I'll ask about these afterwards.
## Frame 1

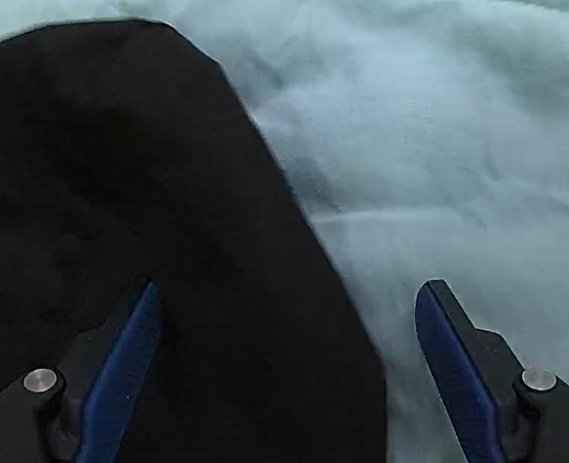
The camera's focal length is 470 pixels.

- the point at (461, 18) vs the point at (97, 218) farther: point at (97, 218)
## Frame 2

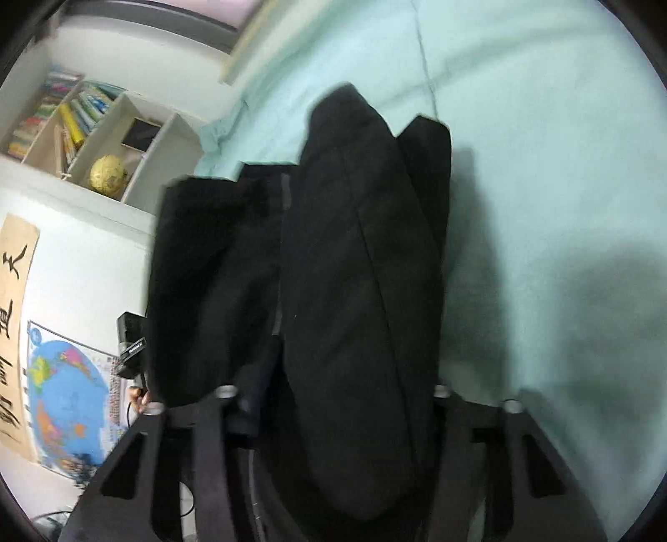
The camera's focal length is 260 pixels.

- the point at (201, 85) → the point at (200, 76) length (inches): 2.0
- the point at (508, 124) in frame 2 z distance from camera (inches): 5.4
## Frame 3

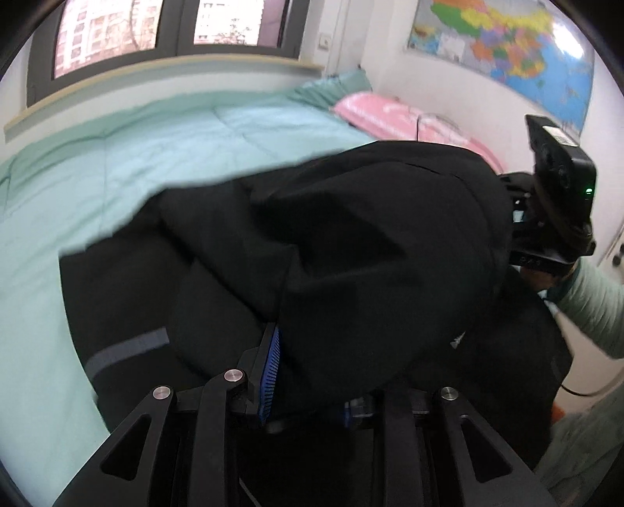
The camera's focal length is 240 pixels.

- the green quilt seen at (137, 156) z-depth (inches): 15.9
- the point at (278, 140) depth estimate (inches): 22.3
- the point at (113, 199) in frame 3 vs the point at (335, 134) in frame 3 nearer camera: point at (113, 199) in frame 3
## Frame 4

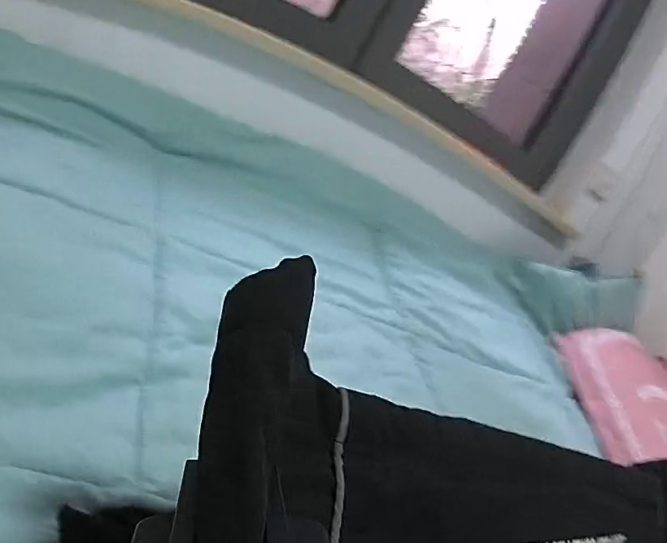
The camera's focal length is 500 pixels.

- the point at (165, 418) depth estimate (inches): 13.7
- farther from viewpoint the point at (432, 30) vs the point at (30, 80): point at (432, 30)
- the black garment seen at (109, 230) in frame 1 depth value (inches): 5.5
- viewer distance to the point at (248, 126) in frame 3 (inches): 23.9
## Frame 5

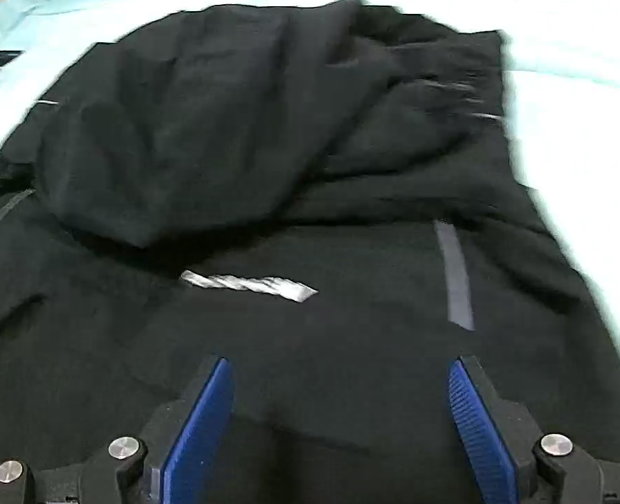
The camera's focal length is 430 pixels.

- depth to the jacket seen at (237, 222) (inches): 8.9
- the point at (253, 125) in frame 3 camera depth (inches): 24.3
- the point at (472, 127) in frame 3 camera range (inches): 28.7
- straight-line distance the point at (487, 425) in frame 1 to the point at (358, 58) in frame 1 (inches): 3.9
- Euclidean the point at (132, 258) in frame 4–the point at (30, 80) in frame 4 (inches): 15.1
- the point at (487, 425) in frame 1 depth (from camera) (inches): 2.8
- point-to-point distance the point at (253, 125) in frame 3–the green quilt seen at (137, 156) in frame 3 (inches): 13.9
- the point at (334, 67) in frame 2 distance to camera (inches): 17.6
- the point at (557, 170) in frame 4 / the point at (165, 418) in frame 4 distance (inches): 47.4
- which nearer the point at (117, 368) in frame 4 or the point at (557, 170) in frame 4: point at (117, 368) in frame 4
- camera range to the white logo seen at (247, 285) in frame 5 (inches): 8.1
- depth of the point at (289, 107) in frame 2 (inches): 23.0
